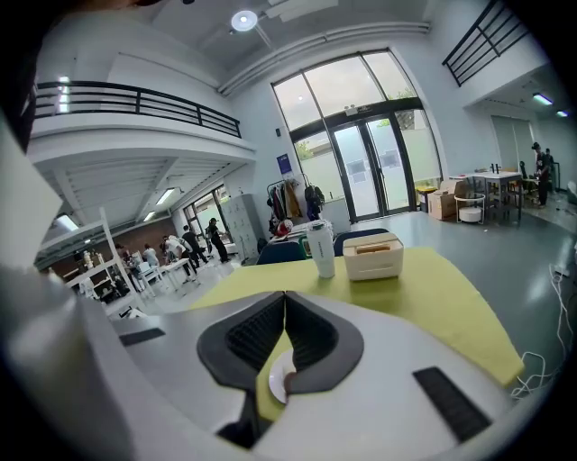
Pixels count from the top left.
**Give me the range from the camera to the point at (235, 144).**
106.9 in.

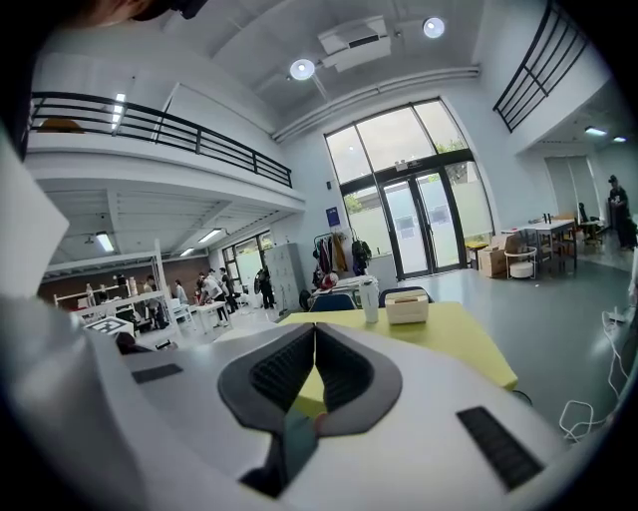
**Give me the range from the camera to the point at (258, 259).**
206.5 in.

